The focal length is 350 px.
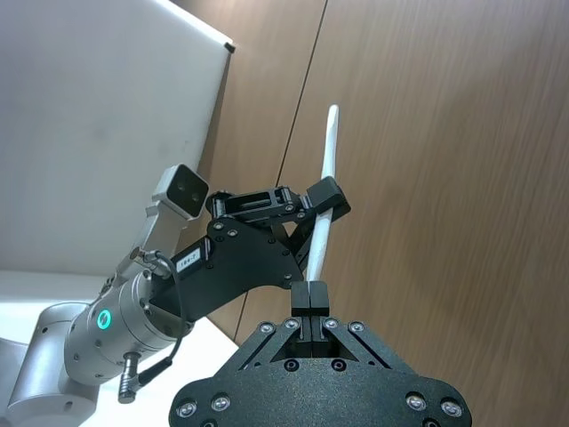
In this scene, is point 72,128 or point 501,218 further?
point 72,128

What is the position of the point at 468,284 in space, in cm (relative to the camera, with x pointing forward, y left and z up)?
(42.1, -22.6, -8.5)

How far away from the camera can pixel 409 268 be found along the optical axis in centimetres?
48.6

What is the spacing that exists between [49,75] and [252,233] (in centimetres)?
81.5

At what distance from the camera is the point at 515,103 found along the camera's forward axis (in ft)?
1.347

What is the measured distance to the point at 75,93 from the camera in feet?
2.658

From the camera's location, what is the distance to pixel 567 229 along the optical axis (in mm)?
352

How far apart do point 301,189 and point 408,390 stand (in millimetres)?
601

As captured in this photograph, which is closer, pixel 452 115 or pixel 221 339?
pixel 452 115

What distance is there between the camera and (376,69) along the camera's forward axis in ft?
1.905

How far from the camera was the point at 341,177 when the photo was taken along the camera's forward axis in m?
0.607

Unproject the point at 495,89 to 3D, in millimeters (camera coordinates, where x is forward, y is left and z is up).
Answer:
(431, -265, 155)

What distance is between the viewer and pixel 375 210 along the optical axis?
1.789 ft

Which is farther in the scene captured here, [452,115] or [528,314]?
[452,115]

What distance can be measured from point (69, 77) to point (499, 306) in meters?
0.935

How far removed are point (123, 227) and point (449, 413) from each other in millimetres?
985

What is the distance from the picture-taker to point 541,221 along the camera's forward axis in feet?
1.221
